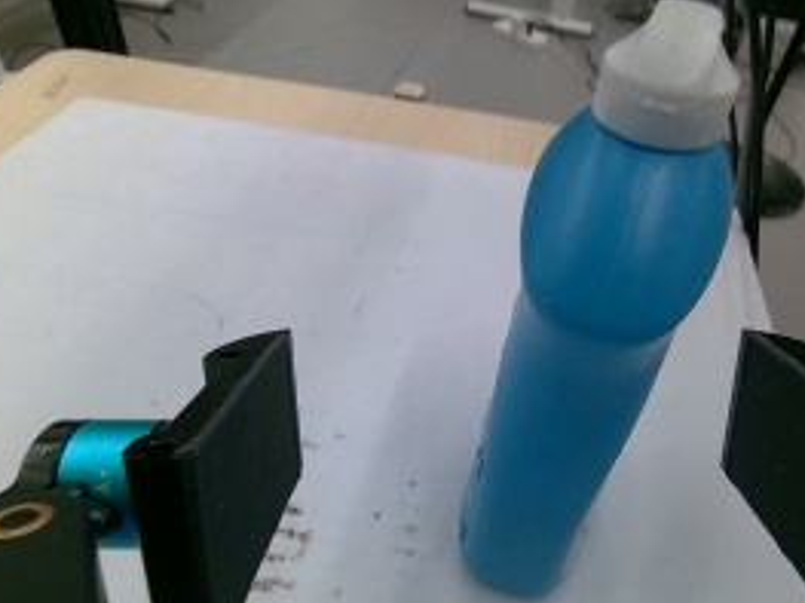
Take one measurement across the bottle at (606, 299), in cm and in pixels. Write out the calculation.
Real size ~ 4.2 cm
Opposite edges: (521, 282), (685, 316)
Size in pixels = sqrt((685 - 521)**2 + (316 - 282)**2) = 167 px
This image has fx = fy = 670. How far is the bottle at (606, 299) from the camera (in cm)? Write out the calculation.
Depth = focal length * real size / size in pixels = 670 * 4.2 / 167 = 16.9 cm
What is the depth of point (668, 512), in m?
0.296
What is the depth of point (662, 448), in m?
0.322
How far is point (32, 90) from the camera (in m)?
0.524
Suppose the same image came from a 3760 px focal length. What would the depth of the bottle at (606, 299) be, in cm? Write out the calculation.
Depth = focal length * real size / size in pixels = 3760 * 4.2 / 167 = 94.6 cm
